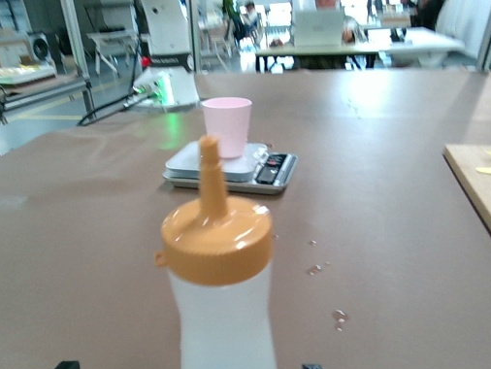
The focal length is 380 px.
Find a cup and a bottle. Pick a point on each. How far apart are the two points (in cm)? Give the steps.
Cup: at (226, 114), depth ≈ 56.0 cm
Bottle: at (217, 237), depth ≈ 16.5 cm
Difference in the image plane ≈ 18.2 cm
Depth difference = 56.0 - 16.5 = 39.5 cm
Straight-line distance = sqrt(difference in the image plane^2 + depth difference^2) = sqrt(18.2^2 + 39.5^2) = 43.5 cm
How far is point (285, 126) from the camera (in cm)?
89.2
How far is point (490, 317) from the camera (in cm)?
33.3
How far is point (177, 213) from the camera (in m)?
0.18
